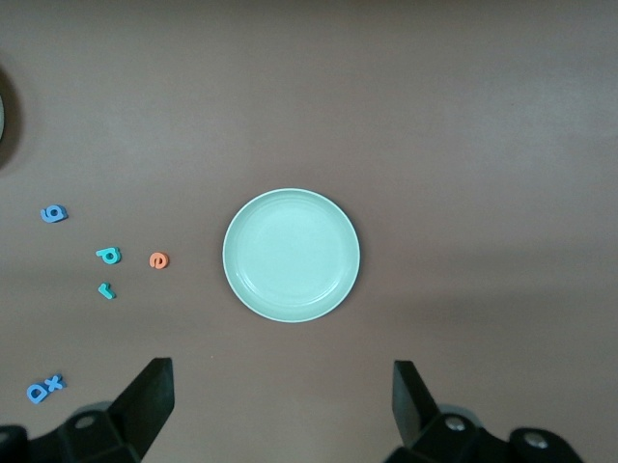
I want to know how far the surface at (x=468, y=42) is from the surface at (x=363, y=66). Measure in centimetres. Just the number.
14.9
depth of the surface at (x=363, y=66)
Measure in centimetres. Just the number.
52.6
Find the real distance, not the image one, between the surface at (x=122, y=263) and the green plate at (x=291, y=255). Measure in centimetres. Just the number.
26.5
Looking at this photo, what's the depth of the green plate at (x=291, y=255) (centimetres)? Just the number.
56.2
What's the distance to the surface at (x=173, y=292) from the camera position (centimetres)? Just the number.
58.2
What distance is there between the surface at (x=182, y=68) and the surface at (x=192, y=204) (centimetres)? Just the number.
19.5
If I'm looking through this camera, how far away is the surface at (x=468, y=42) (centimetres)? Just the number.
51.7
